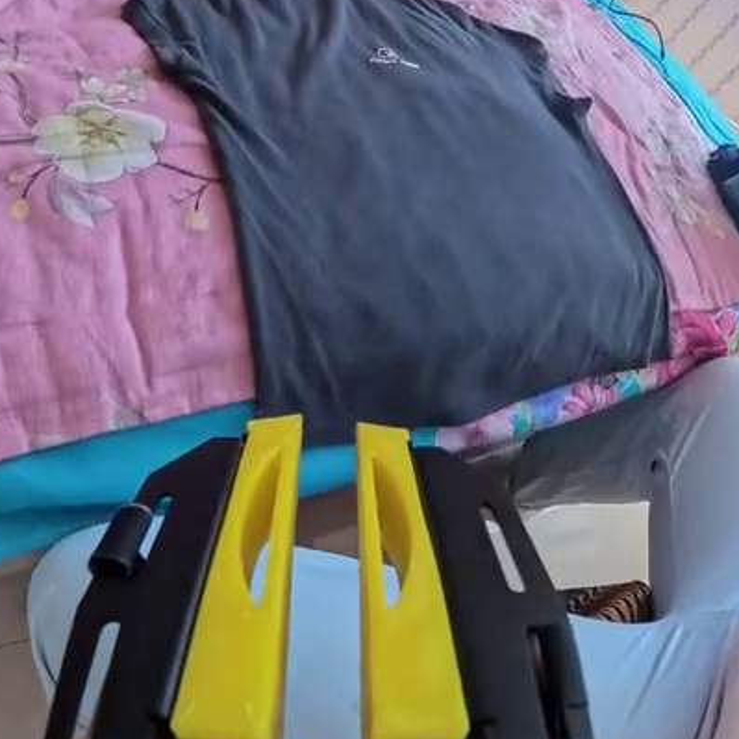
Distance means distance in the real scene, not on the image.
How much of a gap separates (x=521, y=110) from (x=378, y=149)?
242 millimetres

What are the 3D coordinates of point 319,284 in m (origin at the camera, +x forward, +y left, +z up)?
(0.375, 0.036, 0.062)

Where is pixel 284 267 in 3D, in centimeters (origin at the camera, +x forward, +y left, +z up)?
(36.7, 6.0, 7.3)

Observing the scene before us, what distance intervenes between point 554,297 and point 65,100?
46.0cm

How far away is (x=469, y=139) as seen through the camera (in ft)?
1.696

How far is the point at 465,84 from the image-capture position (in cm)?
56.8

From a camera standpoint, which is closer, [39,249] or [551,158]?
[39,249]

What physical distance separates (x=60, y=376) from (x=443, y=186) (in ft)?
1.185

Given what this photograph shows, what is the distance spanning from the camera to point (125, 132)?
36.0cm

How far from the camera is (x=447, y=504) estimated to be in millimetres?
95

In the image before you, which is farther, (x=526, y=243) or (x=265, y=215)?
(x=526, y=243)

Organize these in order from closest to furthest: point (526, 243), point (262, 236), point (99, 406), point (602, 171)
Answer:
point (99, 406) < point (262, 236) < point (526, 243) < point (602, 171)

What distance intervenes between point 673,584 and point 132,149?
603 mm

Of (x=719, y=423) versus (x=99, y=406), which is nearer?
(x=99, y=406)

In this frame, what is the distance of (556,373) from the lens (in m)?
0.484

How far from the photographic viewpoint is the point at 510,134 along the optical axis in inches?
21.61

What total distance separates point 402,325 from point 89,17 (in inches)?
17.70

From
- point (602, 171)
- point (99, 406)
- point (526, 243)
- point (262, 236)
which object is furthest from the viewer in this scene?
point (602, 171)

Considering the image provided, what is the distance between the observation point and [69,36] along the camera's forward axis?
1.294ft

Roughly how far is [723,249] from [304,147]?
0.654 m

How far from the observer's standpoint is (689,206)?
0.707 meters

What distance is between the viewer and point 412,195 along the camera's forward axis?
1.471ft

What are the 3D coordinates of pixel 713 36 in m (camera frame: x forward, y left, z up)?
(1.437, -1.245, 1.220)
